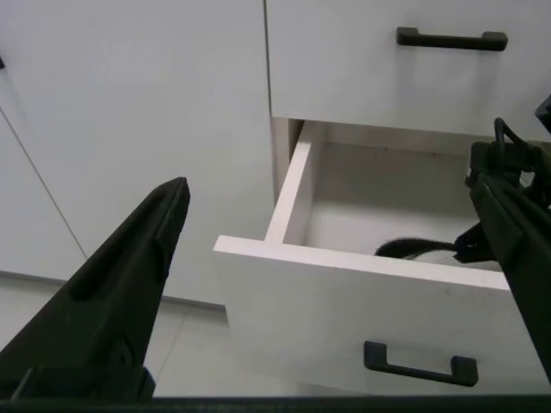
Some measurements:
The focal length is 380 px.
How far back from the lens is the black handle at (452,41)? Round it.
34 cm.
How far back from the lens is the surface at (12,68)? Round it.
50 cm.
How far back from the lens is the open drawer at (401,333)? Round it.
32 cm.
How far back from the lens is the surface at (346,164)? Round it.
65 cm.
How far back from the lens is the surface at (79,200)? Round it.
63 cm.
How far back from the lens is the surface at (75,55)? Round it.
47 cm.
